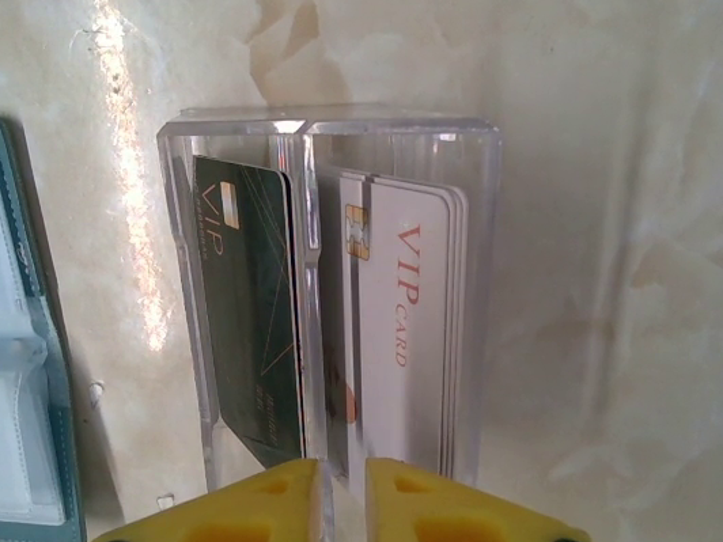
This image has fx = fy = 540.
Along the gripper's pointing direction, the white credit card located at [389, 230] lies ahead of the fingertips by 31 millimeters.
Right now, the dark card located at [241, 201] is 67 millimeters from the gripper tips.
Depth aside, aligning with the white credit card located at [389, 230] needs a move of 9 millimeters to the right and 36 millimeters up.
